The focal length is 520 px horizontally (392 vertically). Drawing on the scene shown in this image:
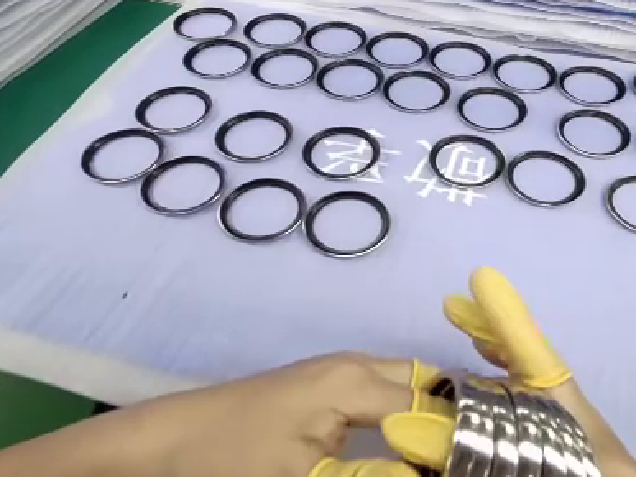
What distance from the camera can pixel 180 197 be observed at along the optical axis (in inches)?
15.22

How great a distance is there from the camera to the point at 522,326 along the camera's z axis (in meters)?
0.223

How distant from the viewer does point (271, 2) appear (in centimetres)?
43.7

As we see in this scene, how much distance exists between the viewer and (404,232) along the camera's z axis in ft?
1.177

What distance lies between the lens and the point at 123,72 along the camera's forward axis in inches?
17.16

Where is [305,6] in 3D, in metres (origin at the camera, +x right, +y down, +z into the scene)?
(-0.019, -0.273, 0.428)

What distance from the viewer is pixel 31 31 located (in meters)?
0.520

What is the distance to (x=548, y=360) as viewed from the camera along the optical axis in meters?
0.223

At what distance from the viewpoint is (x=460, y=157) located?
372 mm

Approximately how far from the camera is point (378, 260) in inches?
14.02
